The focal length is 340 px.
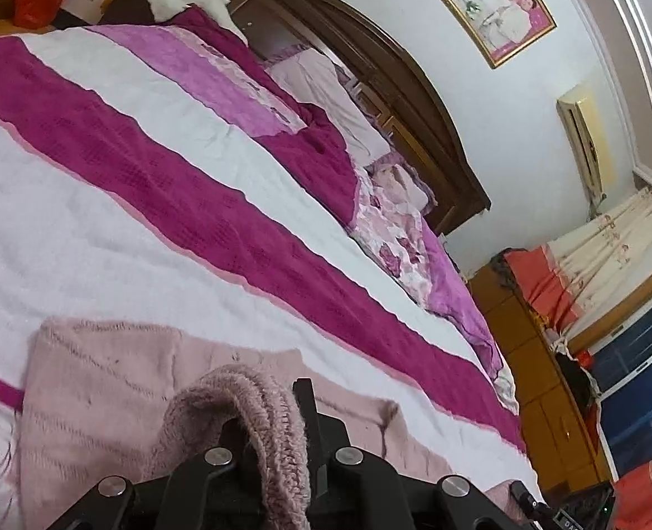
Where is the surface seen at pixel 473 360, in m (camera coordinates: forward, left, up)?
(0.786, -0.379, -0.228)

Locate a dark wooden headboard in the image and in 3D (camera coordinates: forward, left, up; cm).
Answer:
(395, 93), at (166.1, -39.1, 92.4)

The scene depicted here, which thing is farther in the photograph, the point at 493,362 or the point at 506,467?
the point at 493,362

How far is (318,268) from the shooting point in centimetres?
50.1

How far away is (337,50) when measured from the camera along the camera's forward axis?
4.924 ft

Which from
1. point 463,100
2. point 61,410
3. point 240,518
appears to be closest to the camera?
point 240,518

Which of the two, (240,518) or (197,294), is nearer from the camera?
(240,518)

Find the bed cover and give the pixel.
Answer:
(4, 194)

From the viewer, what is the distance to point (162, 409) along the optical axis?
171 mm

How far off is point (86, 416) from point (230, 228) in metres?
0.271

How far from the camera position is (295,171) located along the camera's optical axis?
68.4 cm

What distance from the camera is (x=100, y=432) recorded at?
5.13 inches

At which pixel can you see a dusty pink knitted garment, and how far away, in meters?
(98,405), 0.140 meters

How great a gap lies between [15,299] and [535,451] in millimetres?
2038

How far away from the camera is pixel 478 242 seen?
2.300 m

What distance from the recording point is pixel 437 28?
146.6cm

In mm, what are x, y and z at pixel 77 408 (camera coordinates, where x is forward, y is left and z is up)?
(128, 125, -71)

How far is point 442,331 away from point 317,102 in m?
1.158

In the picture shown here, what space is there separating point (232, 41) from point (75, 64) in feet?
3.376

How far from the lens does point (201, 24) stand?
3.481 ft
